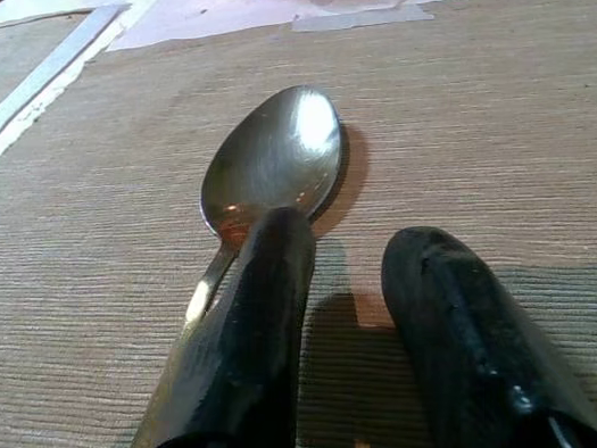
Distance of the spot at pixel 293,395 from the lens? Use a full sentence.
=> Along the camera's viewing axis, the spot at pixel 293,395 is 8 cm out.
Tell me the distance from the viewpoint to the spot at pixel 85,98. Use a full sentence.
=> The distance between the lens and the spot at pixel 85,98 is 23 cm.
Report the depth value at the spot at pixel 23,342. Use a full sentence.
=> The photo places the spot at pixel 23,342 at a depth of 13 cm.
